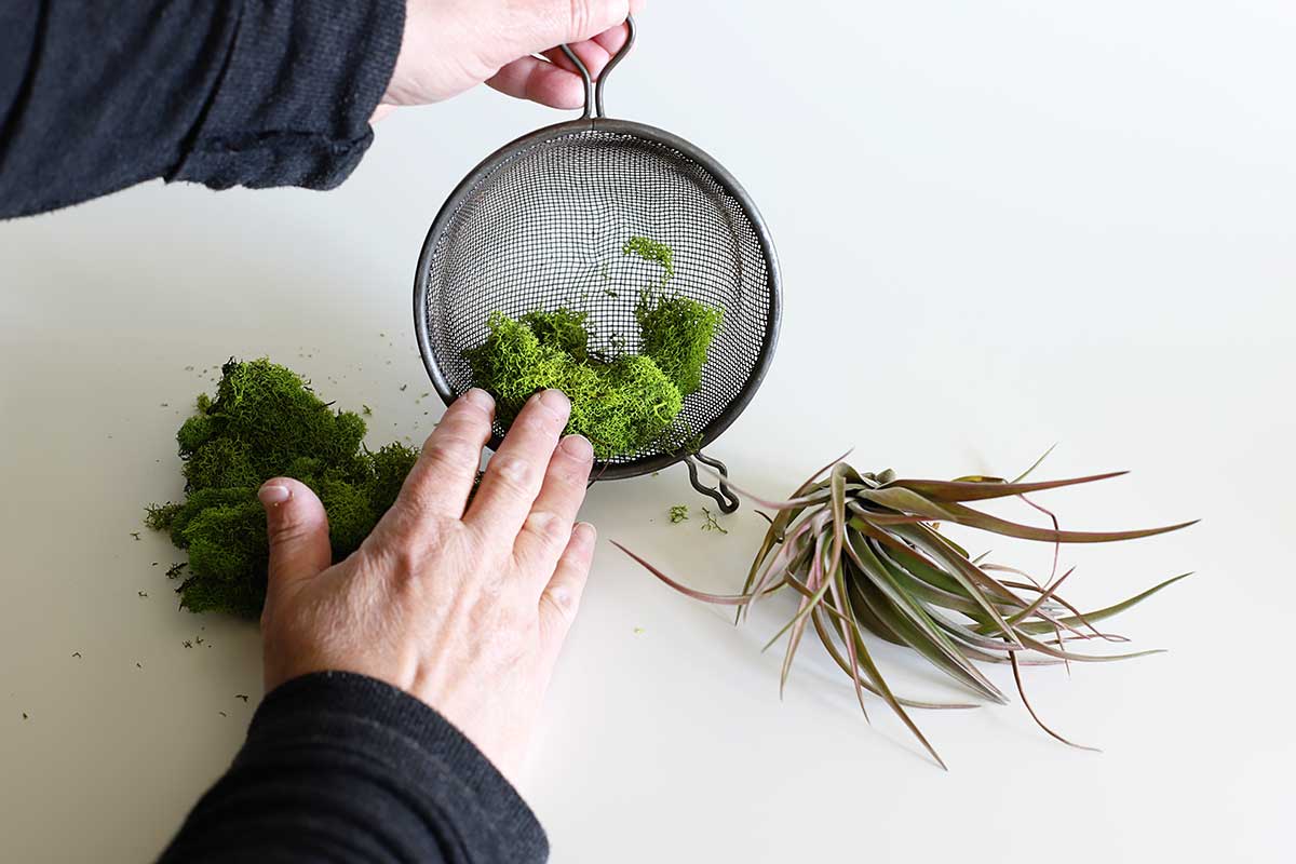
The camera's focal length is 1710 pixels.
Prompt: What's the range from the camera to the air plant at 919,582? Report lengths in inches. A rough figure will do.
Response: Approx. 23 inches.

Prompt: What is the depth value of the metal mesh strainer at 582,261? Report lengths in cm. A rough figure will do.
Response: Approx. 65 centimetres.

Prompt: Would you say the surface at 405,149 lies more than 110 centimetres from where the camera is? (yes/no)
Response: No.

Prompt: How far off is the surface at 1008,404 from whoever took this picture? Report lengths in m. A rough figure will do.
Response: Approx. 0.68 metres.

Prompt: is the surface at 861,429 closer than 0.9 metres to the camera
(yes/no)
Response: Yes.

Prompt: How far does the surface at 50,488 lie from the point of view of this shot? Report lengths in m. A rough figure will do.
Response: Approx. 0.63 metres.

